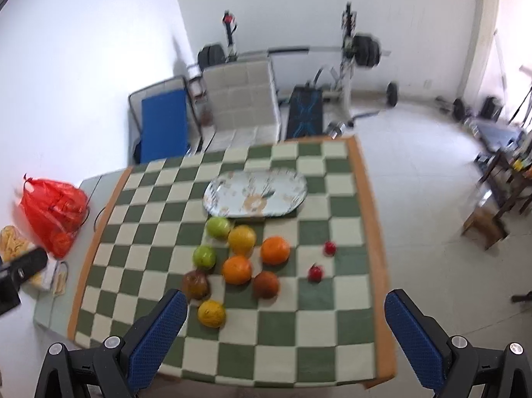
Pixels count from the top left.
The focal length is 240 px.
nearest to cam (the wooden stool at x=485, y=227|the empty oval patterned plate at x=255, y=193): the empty oval patterned plate
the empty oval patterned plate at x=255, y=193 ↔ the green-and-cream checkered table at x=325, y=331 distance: 39.1 centimeters
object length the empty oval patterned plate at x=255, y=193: 28.0 centimeters
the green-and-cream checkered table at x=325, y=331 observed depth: 43.7 centimeters
